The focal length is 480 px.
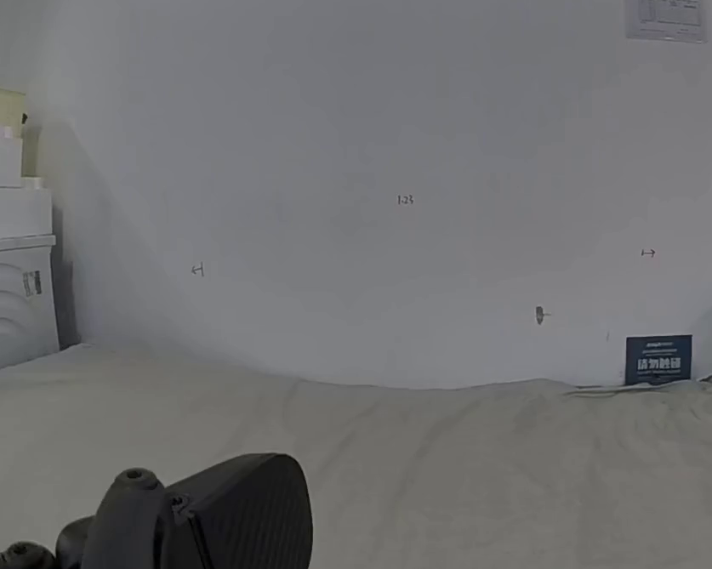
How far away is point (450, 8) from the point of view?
1.10 metres

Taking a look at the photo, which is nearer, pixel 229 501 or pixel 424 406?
pixel 229 501

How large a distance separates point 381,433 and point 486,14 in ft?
3.35

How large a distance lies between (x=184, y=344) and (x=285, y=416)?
61.7cm

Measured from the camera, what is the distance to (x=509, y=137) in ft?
3.61

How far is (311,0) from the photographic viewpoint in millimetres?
1231

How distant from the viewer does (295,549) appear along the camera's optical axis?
0.10 m

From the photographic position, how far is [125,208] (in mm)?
1545

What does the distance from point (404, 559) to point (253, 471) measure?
56.0 centimetres

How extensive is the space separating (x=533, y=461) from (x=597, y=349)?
48.5 cm

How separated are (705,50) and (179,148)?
1.53 m

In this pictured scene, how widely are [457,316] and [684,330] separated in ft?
1.93

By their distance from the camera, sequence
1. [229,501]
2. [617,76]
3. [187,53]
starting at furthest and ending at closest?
[187,53] > [617,76] > [229,501]

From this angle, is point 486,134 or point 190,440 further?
point 486,134

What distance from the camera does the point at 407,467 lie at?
2.592 feet

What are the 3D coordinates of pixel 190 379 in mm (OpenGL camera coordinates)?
(-452, -252, -1274)

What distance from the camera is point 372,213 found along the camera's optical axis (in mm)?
1245

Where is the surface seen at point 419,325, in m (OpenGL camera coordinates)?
(0.161, -0.105, -1.242)

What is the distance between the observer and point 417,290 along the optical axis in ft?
4.04

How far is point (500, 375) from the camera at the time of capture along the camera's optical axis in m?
1.19

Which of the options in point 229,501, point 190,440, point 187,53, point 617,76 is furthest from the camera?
point 187,53

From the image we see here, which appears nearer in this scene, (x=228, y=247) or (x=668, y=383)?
(x=668, y=383)

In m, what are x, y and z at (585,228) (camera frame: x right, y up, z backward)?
(0.549, 0.133, -1.068)
